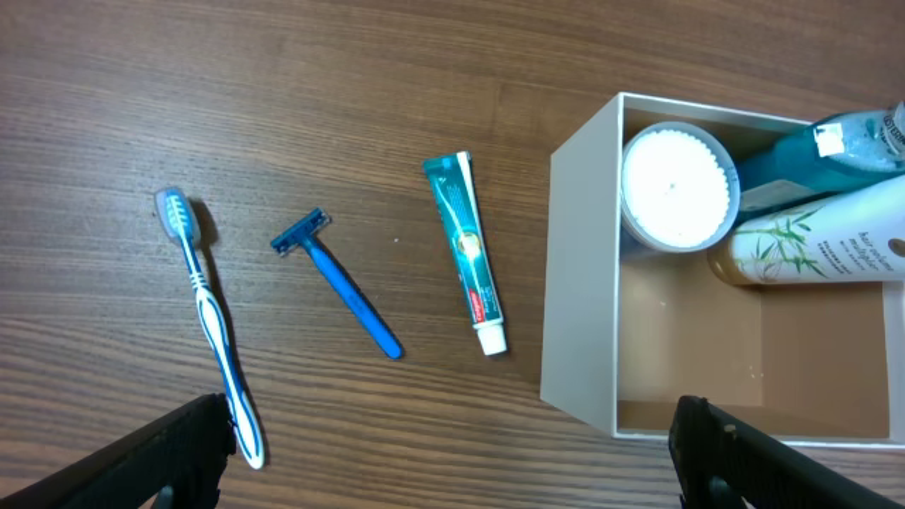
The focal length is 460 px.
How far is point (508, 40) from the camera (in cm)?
36.1
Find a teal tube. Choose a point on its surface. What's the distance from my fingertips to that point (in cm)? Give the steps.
Where the fingertips would meet: at (448, 418), depth: about 9.5 cm
Teal tube: at (447, 170), depth: about 32.9 cm
Ahead = object depth - fingertip depth = 32.9 - 9.5 = 23.4 cm
Right of the fingertips: about -0.3 cm
Down from the fingertips: about -9.5 cm
Straight-line distance = sqrt(ahead^2 + right^2 + down^2) = sqrt(23.4^2 + (-0.3)^2 + (-9.5)^2) = 25.3 cm
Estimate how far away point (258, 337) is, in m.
0.30
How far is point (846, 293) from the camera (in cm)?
30.0
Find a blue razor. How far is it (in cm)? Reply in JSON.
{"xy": [297, 235], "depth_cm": 30.4}
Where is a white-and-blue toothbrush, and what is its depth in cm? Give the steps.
Position in the image: (174, 209)
Edge pixels: (167, 188), (263, 464)
Apparent span = sqrt((263 - 167)^2 + (464 - 188)^2) = 292 px
Real span: about 18.5 cm
Depth = focal length * real span / apparent span = 460 * 18.5 / 292 = 29.1 cm
